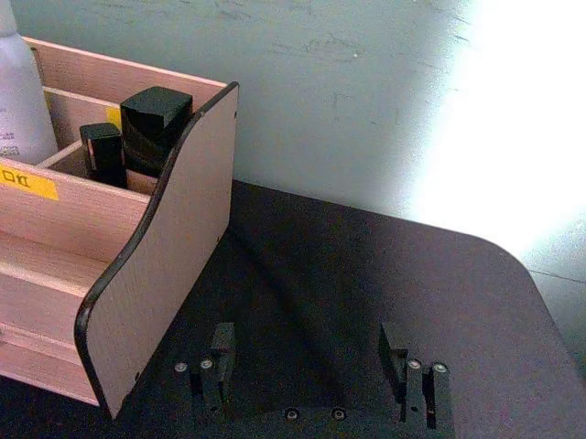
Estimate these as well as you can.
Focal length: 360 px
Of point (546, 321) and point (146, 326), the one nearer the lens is point (146, 326).
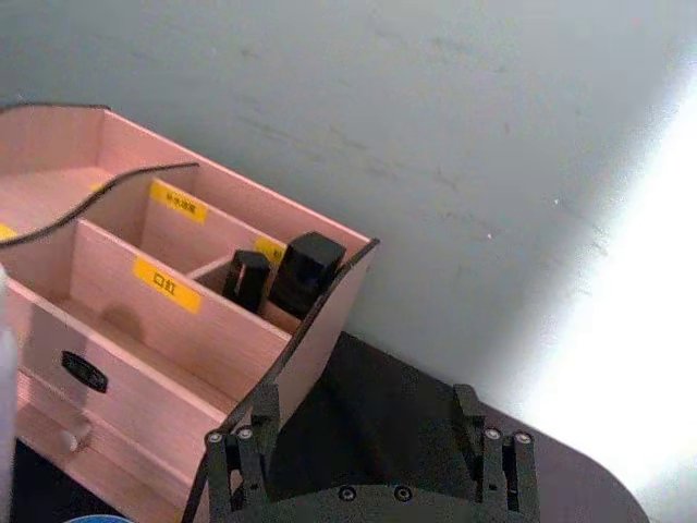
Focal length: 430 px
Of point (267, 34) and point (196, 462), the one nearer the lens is point (196, 462).
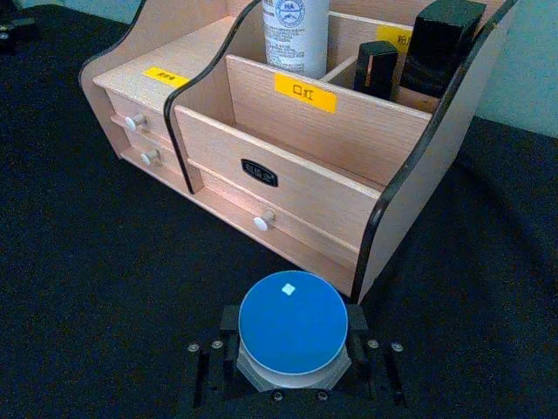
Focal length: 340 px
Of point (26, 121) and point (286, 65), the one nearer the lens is point (286, 65).
